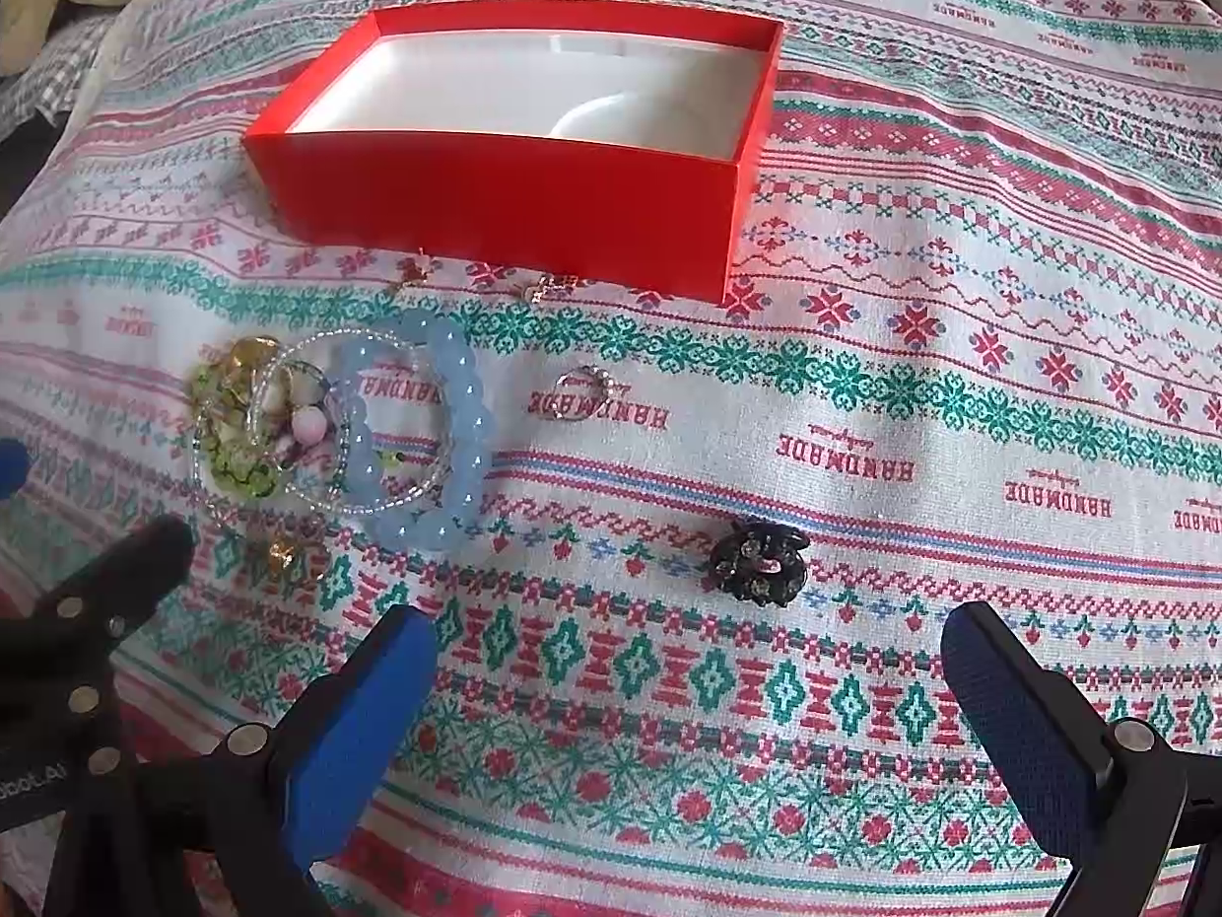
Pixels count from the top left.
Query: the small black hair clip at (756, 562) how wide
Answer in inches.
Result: Looks like 1.0 in.
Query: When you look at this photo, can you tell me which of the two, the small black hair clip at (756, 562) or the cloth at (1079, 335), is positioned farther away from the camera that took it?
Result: Probably the cloth.
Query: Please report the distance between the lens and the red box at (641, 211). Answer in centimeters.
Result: Looks like 16.0 cm.
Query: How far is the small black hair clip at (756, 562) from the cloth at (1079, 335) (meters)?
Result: Close to 0.146 m.
